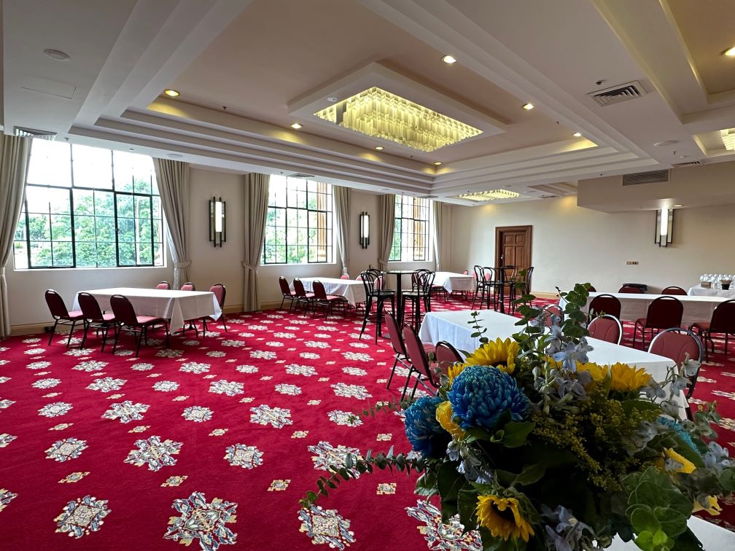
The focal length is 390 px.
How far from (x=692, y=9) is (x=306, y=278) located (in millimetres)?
8222

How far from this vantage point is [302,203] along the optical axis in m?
10.6

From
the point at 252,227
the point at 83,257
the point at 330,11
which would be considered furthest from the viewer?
the point at 252,227

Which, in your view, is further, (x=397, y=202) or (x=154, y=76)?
(x=397, y=202)

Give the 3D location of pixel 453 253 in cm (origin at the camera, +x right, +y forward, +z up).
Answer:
(334, 1528, 84)

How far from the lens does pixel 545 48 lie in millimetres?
3033

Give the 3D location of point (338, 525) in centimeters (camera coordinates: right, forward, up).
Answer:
(-16, 216, -138)

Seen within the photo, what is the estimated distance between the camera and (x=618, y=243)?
10922 mm

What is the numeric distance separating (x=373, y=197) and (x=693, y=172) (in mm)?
7693

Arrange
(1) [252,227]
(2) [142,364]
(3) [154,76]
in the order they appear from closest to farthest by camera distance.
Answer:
(3) [154,76] → (2) [142,364] → (1) [252,227]

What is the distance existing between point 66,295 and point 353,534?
730cm

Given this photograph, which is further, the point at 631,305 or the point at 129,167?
the point at 129,167

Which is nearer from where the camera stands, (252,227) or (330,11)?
(330,11)

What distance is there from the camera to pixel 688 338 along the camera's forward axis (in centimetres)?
293

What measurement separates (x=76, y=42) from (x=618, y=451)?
3.92 m

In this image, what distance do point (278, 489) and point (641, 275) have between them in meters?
11.3

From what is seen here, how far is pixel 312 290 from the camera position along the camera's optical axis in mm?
9547

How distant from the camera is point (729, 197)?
7.62 metres

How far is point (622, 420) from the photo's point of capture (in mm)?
605

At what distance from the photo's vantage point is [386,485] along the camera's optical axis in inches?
99.3

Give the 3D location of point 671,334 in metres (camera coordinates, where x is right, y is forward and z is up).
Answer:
(2.40, 3.10, -0.47)

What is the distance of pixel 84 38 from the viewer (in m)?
2.82

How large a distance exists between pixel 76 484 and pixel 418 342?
7.89 feet
